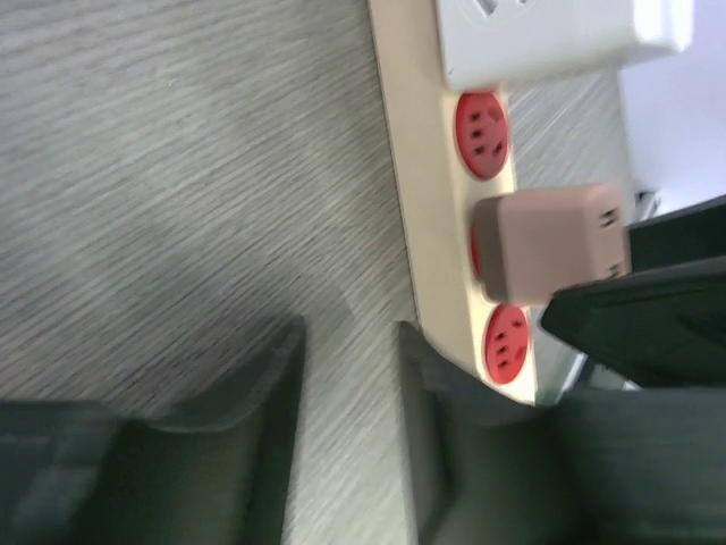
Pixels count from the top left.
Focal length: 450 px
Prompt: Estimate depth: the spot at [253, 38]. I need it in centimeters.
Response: 13.7 centimeters

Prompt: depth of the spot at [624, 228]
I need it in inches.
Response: 5.9 inches

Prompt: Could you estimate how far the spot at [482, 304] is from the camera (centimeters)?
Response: 17.9 centimeters

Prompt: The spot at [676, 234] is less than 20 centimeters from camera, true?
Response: yes

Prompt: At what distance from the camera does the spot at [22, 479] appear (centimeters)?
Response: 3.0 centimeters

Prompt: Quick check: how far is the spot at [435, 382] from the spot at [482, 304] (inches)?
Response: 3.7 inches

